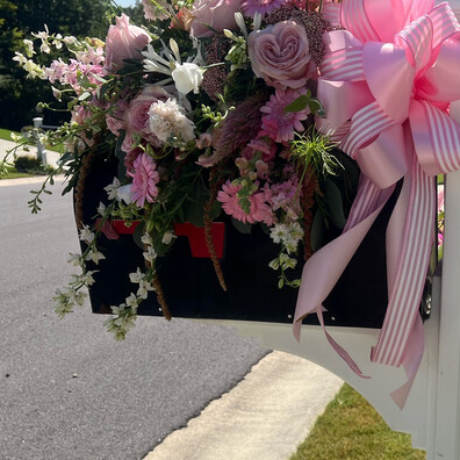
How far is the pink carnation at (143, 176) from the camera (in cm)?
109.9
